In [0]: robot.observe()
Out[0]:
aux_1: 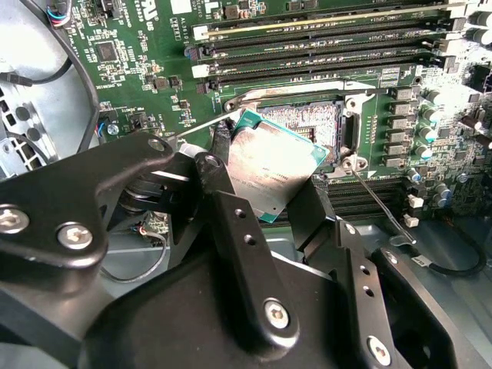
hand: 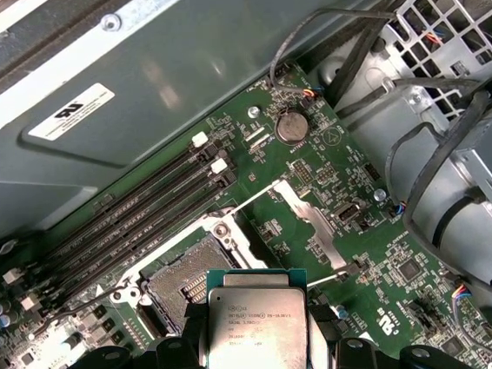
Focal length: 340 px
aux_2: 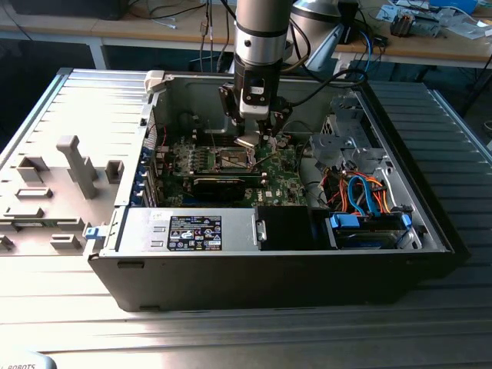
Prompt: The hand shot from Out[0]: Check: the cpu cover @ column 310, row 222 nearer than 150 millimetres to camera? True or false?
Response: false

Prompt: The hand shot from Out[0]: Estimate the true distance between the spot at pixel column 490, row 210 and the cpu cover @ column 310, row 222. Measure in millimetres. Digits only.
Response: 130

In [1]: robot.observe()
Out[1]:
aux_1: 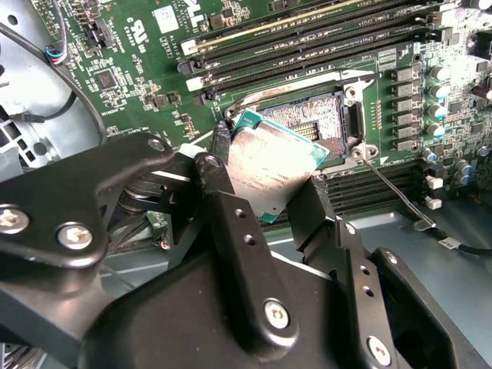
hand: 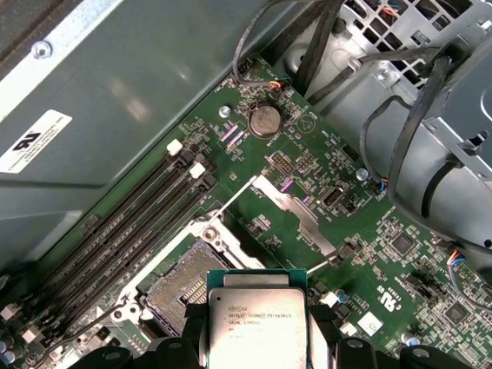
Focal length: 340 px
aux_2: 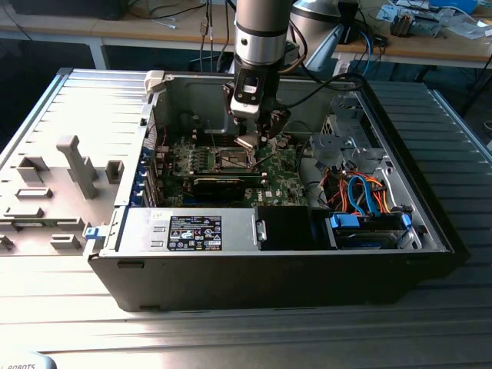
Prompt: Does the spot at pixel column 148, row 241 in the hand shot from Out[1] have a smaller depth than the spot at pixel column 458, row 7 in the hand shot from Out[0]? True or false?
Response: false

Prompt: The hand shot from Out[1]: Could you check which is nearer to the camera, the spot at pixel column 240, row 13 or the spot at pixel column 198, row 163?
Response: spot at pixel column 240, row 13

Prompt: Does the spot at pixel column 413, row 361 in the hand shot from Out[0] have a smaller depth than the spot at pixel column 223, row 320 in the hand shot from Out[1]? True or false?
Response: true

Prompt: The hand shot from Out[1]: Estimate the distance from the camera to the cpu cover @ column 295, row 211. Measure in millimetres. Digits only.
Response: 230

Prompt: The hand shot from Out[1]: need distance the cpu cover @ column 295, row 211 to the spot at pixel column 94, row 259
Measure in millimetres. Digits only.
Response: 138

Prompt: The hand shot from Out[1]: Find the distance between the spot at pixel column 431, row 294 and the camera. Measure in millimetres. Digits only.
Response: 229

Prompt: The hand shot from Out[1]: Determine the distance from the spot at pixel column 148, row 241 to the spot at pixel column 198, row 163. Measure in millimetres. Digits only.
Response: 63

